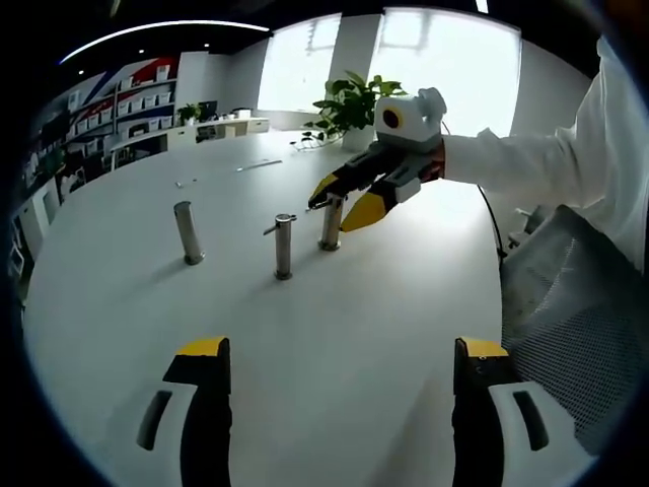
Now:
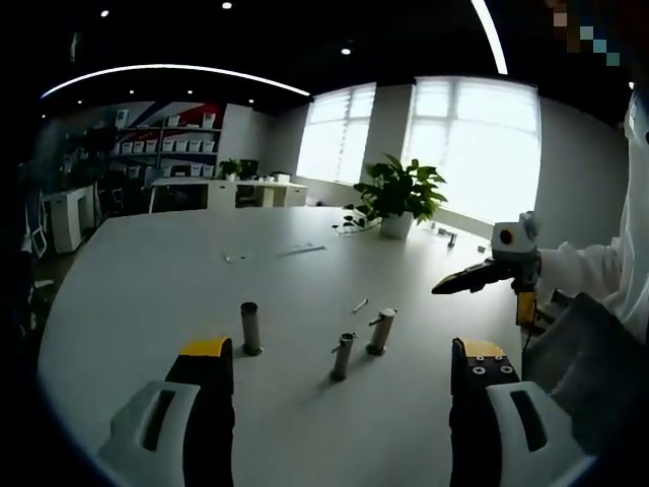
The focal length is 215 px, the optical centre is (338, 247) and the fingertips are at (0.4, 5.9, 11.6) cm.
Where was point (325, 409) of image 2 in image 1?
[269, 305]
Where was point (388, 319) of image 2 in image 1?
[336, 205]
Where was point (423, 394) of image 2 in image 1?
[384, 290]
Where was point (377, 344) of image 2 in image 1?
[329, 238]
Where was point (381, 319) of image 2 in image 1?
[328, 203]
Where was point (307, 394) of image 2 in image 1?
[250, 293]
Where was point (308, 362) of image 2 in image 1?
[252, 264]
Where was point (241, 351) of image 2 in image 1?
[182, 262]
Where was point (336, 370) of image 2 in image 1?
[279, 265]
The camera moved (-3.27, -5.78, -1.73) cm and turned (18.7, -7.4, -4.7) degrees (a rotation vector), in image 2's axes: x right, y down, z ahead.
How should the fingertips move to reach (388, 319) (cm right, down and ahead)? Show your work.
In image 1: (336, 205)
Lens distortion: too large to triangulate
Estimated depth: about 24.3 cm
Right of the camera: about 6.1 cm
Down from the camera: about 8.6 cm
From the fingertips = (right, down, depth) - fingertips = (6.1, 8.6, 24.3) - (0.4, 5.9, 11.6) = (5.7, 2.7, 12.7) cm
Between the fingers? no
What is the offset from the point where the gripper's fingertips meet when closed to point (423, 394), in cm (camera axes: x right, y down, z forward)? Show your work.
In image 1: (384, 290)
Lens distortion: too large to triangulate
Estimated depth: about 19.5 cm
Right of the camera: about 10.0 cm
Down from the camera: about 17.3 cm
From the fingertips = (right, down, depth) - fingertips = (10.0, 17.3, 19.5) - (0.4, 5.9, 11.6) = (9.6, 11.4, 7.9) cm
Between the fingers? no
